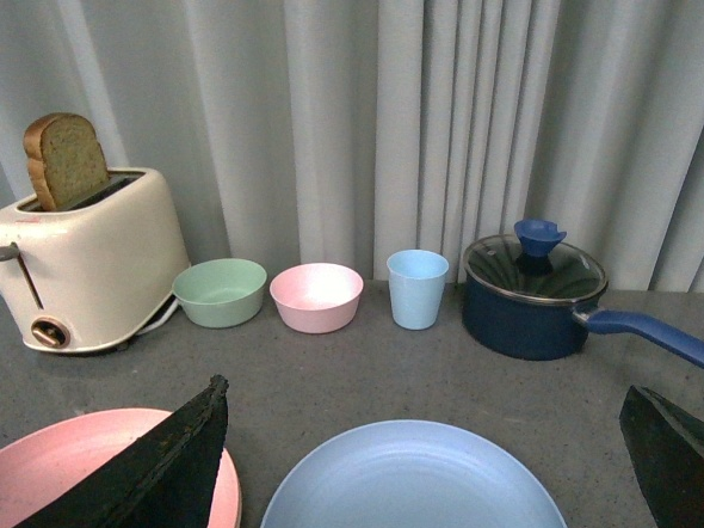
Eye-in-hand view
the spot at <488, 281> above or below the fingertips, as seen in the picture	above
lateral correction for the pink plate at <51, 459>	left
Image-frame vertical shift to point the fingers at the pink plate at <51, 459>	down
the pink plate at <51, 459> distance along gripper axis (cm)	19
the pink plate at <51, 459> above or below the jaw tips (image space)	below
